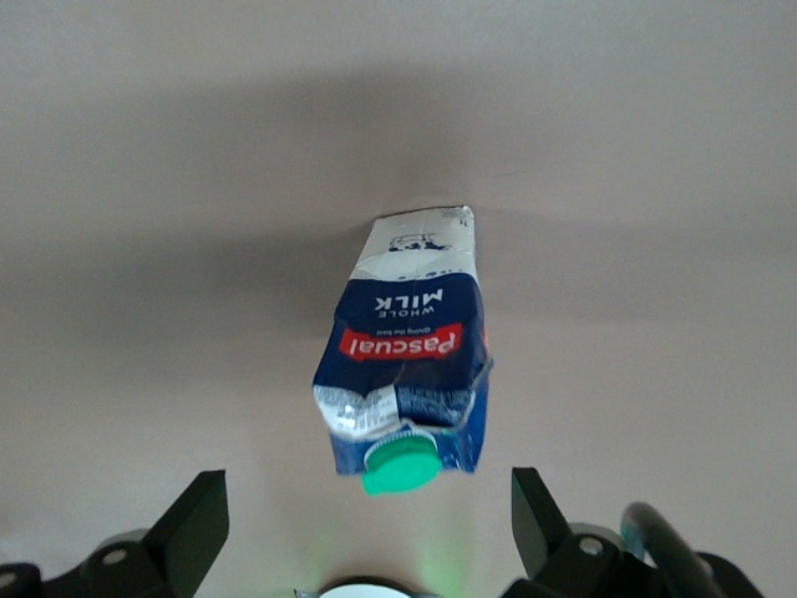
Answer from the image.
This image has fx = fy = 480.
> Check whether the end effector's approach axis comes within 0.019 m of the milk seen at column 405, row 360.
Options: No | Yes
No
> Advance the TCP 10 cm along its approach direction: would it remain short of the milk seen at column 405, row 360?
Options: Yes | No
No
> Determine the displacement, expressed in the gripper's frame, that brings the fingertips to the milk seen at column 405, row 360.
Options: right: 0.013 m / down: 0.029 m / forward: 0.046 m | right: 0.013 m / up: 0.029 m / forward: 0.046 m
right: 0.013 m / up: 0.029 m / forward: 0.046 m
